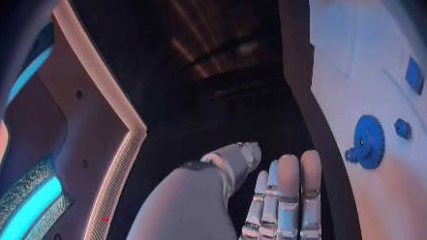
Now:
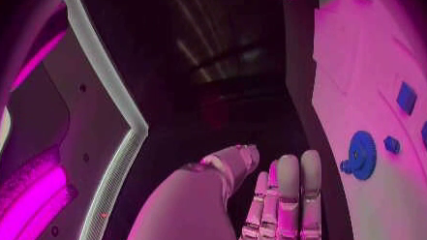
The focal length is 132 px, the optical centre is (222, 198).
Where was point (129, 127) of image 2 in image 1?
[127, 129]
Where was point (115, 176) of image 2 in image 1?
[116, 179]
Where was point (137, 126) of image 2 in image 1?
[136, 127]
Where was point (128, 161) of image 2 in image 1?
[128, 163]
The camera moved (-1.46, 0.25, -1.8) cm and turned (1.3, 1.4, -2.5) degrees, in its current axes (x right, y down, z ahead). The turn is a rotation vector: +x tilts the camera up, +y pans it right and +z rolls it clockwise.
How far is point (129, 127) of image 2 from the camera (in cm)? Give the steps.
Match in image 1: (127, 129)
Lens distortion: too large to triangulate
Estimated depth: about 114.2 cm
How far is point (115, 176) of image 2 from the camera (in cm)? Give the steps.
Match in image 1: (116, 179)
Lens distortion: too large to triangulate
Estimated depth: about 102.3 cm
